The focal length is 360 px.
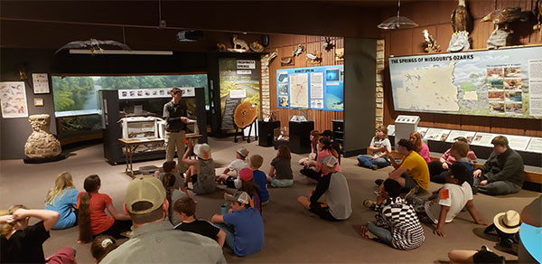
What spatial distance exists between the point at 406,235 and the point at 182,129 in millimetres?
4858

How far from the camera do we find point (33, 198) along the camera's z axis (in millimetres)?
6129

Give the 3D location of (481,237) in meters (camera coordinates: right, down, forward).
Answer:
(2.44, 1.23, 4.22)

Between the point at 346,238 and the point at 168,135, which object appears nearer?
the point at 346,238

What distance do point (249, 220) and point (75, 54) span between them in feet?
32.6

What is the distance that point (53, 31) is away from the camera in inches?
353

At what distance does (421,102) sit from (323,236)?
4907 millimetres

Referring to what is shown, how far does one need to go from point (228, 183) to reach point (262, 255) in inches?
102

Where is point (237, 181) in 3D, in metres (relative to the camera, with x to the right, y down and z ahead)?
(-0.53, 0.77, 5.69)

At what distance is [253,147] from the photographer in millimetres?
10266

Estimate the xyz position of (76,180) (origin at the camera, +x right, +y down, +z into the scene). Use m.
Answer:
(-3.88, 0.96, 7.23)

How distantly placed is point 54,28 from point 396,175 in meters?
8.71

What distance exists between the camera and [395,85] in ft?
27.6

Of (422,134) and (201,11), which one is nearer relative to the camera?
(201,11)

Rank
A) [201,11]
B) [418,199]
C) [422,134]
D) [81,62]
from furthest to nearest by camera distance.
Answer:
[81,62], [422,134], [201,11], [418,199]

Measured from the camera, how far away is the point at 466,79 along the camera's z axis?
7.10 m

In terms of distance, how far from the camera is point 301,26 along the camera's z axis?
24.7 ft

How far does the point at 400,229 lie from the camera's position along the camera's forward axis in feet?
12.6

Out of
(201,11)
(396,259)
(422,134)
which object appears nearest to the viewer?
(396,259)

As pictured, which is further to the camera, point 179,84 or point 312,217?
point 179,84

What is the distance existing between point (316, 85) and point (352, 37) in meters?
2.28

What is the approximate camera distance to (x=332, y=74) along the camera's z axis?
9984 mm

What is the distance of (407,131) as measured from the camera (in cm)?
786
